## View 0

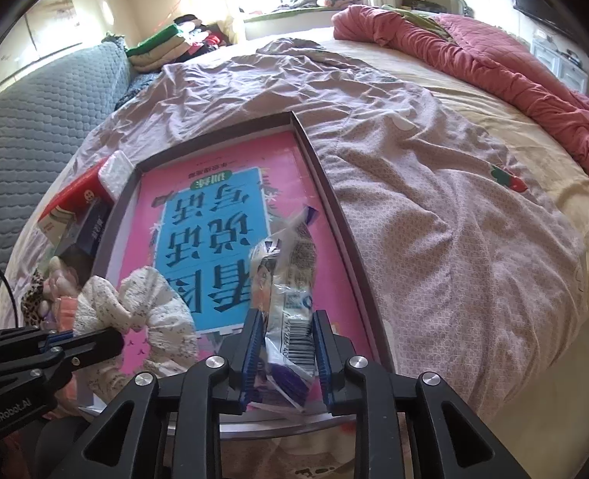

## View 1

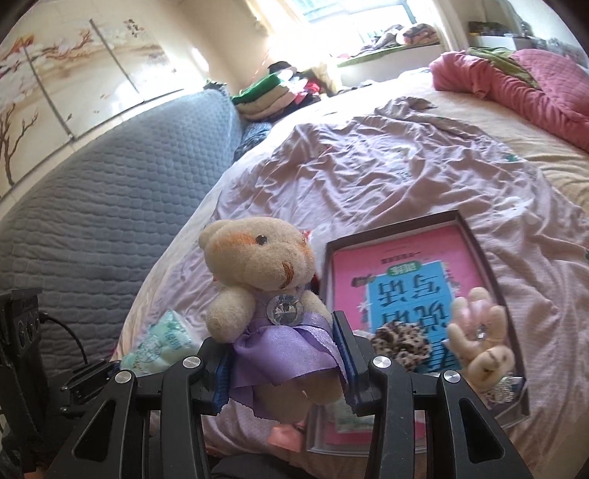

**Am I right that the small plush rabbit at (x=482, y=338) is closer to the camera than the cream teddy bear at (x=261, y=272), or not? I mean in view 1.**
Nope

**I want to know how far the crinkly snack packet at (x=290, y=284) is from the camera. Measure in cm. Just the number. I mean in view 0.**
12.5

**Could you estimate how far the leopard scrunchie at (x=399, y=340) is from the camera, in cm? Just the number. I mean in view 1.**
21.5

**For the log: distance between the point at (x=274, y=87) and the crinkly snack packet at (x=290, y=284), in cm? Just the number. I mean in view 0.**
35.8

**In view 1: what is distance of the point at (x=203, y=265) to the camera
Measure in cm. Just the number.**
58.5

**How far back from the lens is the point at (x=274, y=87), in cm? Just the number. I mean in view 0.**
34.5

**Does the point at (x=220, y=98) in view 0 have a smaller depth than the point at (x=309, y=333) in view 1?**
Nope

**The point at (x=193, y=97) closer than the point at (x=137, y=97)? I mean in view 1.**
Nope

